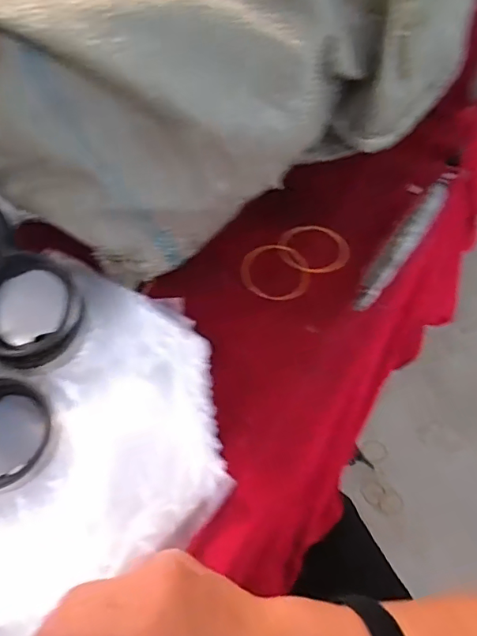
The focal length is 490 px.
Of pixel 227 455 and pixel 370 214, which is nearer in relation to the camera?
pixel 227 455

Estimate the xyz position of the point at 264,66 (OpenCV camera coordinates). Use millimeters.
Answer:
(15, -150, 296)

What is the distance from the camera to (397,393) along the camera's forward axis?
1008 millimetres

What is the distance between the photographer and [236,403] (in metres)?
0.327

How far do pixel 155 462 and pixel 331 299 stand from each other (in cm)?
17.0

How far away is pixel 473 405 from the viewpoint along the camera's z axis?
1.041m

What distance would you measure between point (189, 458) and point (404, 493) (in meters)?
0.795

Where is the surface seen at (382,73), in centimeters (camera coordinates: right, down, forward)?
(9.6, -16.3, 33.2)

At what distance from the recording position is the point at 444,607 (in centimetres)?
28.7

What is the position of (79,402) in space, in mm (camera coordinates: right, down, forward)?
(-105, 56, 325)

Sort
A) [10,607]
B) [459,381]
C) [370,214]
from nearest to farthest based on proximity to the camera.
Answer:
[10,607] → [370,214] → [459,381]

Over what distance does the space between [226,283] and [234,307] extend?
2.4 centimetres

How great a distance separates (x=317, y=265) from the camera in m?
0.386

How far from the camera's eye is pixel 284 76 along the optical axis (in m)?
0.300

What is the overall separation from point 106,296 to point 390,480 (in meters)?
0.811

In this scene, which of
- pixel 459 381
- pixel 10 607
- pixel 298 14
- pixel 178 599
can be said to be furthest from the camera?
pixel 459 381

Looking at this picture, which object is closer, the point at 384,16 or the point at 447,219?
the point at 384,16

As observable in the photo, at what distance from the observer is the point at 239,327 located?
358 millimetres

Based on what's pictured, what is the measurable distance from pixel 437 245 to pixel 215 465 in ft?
0.909

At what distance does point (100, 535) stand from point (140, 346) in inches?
4.78

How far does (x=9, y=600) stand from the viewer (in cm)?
27.6

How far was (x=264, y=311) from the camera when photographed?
368mm

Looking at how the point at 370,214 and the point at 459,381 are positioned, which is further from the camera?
the point at 459,381
